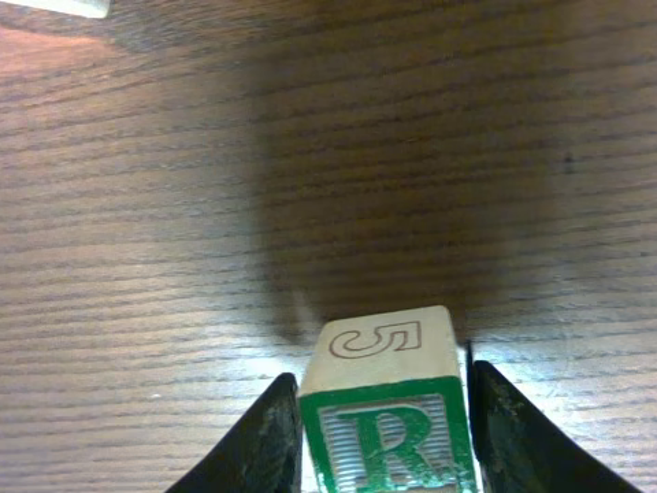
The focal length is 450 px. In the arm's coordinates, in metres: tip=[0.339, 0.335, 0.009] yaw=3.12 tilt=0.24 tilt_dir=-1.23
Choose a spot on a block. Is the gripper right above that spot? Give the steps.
Block: pixel (382, 406)
Spot straight below the gripper: (372, 407)
Offset right in the picture ≈ 0.003 m
Offset up in the picture ≈ 0.009 m
Picture right, in the arm's axes = (cos(yaw), sin(yaw)) = (cos(3.12), sin(3.12)) = (-1.000, 0.022)
Picture up, in the arm's axes = (-sin(yaw), cos(yaw)) = (-0.022, -1.000)
Move = offset right × picture right + offset up × picture up = 0.003 × (-1.000, 0.022) + 0.009 × (-0.022, -1.000) = (-0.003, -0.009) m
Target = tip + move = (0.339, 0.335) + (-0.003, -0.009) = (0.336, 0.326) m
Distance to move = √((-0.003)² + (-0.009)²) = 0.009 m
Lined up (within 0.02 m)? 0.009 < 0.02, so yes
